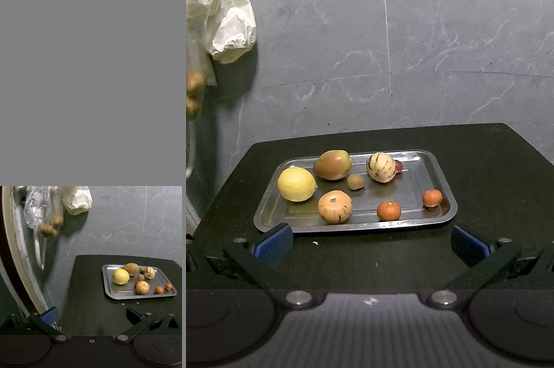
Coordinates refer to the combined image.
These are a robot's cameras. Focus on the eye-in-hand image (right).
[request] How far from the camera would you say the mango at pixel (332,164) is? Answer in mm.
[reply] 404
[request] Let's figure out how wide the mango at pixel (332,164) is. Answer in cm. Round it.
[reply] 7
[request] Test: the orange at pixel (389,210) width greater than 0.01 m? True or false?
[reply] True.
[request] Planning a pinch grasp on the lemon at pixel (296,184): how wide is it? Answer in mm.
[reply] 61
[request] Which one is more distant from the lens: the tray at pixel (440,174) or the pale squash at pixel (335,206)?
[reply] tray
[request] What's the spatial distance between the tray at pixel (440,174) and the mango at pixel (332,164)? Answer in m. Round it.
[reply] 0.18
